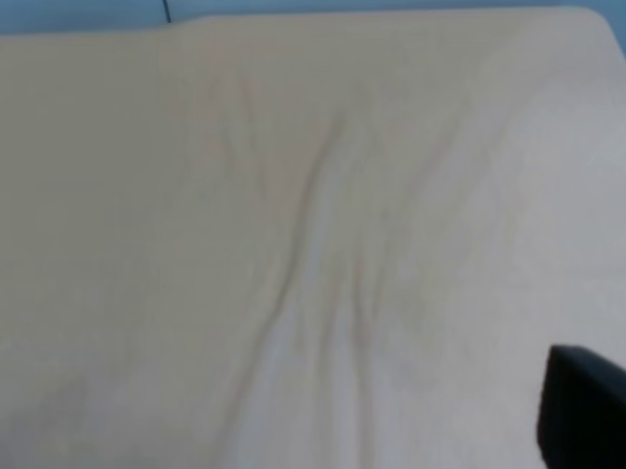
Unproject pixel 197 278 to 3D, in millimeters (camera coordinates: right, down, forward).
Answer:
(-74, 28, 424)

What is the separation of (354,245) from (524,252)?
0.363 ft

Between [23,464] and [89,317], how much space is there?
92mm

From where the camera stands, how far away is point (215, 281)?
423 millimetres

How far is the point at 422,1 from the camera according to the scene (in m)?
0.620

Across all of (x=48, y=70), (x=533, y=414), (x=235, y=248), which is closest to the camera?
(x=533, y=414)

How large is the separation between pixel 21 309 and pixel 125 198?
10.4 centimetres

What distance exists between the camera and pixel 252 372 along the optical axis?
381mm

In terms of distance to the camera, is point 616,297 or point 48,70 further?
point 48,70

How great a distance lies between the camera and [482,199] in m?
0.461

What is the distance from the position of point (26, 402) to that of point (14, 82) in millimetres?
299

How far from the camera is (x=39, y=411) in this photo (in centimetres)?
37.1

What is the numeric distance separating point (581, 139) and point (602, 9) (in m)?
0.204

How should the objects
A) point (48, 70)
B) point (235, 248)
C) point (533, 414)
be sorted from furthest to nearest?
1. point (48, 70)
2. point (235, 248)
3. point (533, 414)

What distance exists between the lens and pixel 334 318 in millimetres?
402

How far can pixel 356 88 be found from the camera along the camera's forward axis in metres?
0.538

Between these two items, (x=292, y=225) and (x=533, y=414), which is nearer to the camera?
(x=533, y=414)

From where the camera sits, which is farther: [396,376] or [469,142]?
[469,142]

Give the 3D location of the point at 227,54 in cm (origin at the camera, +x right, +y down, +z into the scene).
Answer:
(-7.2, -15.2, 57.1)

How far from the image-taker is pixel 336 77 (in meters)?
0.548

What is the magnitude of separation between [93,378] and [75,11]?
1.310 ft

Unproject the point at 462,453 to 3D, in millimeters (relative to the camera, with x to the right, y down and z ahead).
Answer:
(79, 116, 350)

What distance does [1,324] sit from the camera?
1.334ft
